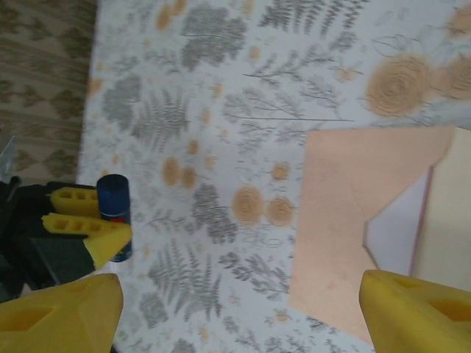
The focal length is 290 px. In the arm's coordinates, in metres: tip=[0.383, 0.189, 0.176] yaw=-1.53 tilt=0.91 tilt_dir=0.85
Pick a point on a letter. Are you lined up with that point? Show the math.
Letter: at (394, 235)
Going straight down, the gripper lands at: (387, 244)
Error right in the picture: about 0.005 m
Error up in the picture: about 0.006 m
Picture right, in the arm's axes = (cos(yaw), sin(yaw)) = (cos(-1.53), sin(-1.53)) = (0.041, -0.999)
Picture up, in the arm's axes = (-sin(yaw), cos(yaw)) = (0.999, 0.041)
Move = error right * picture right + error up * picture up = 0.005 * (0.041, -0.999) + 0.006 * (0.999, 0.041) = (0.006, -0.005) m
New position = tip + move = (0.383, 0.189) + (0.006, -0.005) = (0.389, 0.184) m
Distance to move = sqrt(0.006^2 + (-0.005)^2) = 0.008 m
Lined up (within 0.02 m)? 0.008 < 0.02, so yes
